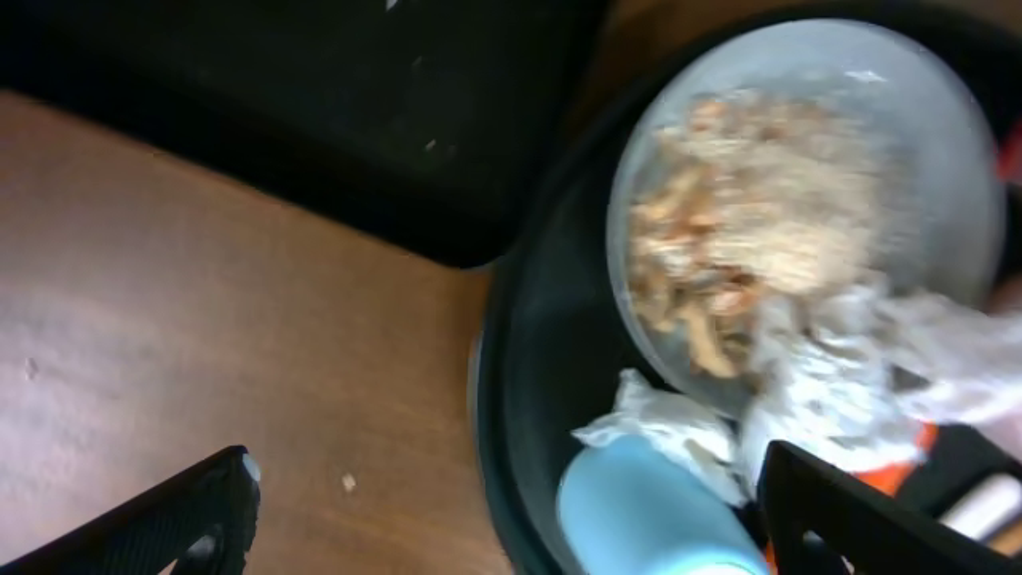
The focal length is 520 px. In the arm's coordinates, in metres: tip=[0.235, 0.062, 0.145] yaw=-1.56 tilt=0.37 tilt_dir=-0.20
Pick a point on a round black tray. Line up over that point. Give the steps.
Round black tray: pixel (554, 350)
Going straight down, the gripper lands at: (484, 336)
Offset right in the image ~ 0.035 m
Offset up in the image ~ -0.010 m
Image right, in the arm's axes = (cos(yaw), sin(yaw)) = (cos(-1.56), sin(-1.56)) = (0.011, -1.000)
Image up, in the arm's axes = (-sin(yaw), cos(yaw)) = (1.000, 0.011)
Move = offset right * image right + offset up * image up = 0.035 * (0.011, -1.000) + (-0.010) * (1.000, 0.011) = (-0.010, -0.035) m
Target = tip + move = (0.235, 0.062) + (-0.010, -0.035) = (0.225, 0.027) m
Length of the move = sqrt((-0.010)**2 + (-0.035)**2) = 0.036 m
Lined up already (within 0.02 m)? 0.036 >= 0.02, so no
